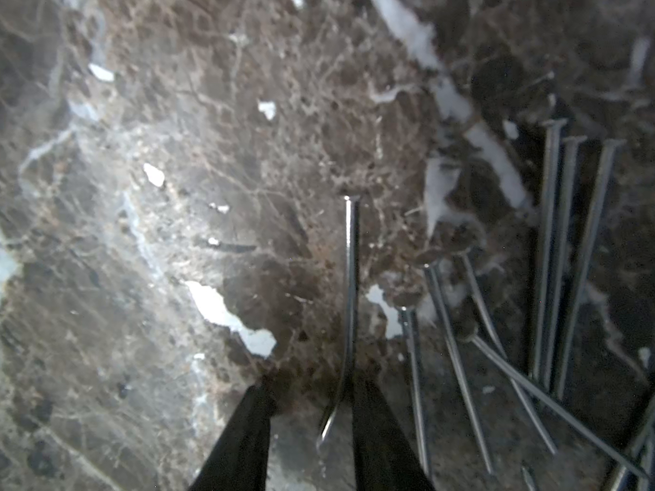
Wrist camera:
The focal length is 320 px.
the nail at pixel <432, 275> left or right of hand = right
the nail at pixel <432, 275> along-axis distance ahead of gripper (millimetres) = 10
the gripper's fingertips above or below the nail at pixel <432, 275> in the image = below
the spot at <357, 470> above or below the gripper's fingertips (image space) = below
